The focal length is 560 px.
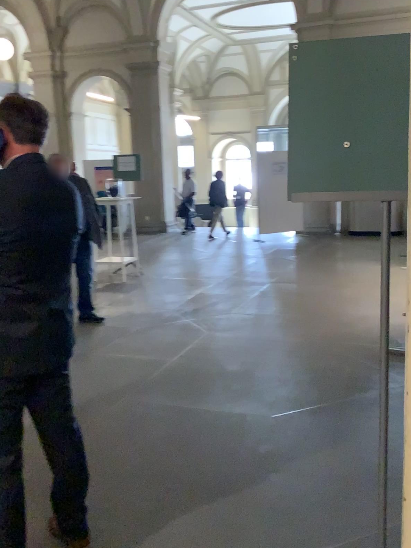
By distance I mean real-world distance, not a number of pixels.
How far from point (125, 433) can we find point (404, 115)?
2517 mm

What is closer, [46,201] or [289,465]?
[46,201]

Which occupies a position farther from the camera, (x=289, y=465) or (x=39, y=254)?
(x=289, y=465)

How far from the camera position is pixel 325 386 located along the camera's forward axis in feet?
12.6

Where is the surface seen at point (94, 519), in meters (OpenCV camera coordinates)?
(-0.49, 1.07, 2.49)

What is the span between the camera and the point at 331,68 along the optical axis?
1.37 m

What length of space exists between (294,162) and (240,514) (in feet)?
5.66

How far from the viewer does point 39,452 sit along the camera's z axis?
9.97ft

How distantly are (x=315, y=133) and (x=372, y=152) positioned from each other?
0.49 feet

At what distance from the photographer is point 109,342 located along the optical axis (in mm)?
4957

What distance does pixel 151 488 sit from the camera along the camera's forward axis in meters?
2.71

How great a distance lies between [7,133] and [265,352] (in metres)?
3.14

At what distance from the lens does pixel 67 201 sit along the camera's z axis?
6.36 ft

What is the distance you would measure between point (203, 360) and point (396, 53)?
3.43m

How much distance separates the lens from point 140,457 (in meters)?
2.99

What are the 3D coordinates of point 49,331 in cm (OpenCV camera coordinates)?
(-55, 20, 198)

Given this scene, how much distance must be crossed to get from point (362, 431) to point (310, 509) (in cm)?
83

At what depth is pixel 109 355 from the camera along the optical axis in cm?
463

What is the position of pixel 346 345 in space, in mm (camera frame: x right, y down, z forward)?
(1181, 592, 4648)

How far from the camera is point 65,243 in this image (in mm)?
1947
